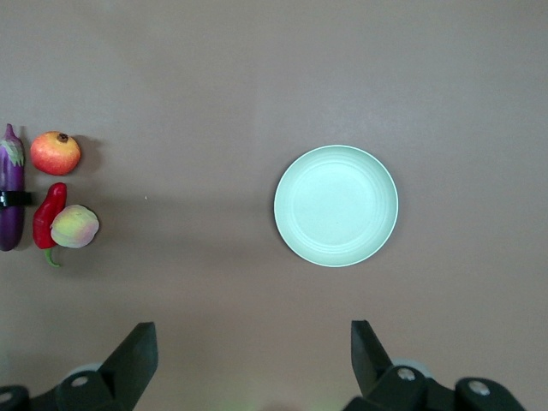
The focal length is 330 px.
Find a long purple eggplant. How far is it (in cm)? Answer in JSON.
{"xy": [12, 151], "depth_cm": 63.1}
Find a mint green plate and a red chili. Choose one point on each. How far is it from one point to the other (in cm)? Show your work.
Mint green plate: pixel (336, 200), depth ≈ 62.1 cm
Red chili: pixel (54, 203), depth ≈ 63.3 cm
Difference in the image plane ≈ 54.0 cm
Depth difference = 63.3 − 62.1 = 1.2 cm
Distance = √(difference in the image plane² + depth difference²) = √(54.0² + 1.2²) = 54.0 cm
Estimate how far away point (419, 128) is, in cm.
59.7
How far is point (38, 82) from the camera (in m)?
0.632
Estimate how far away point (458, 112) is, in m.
0.588
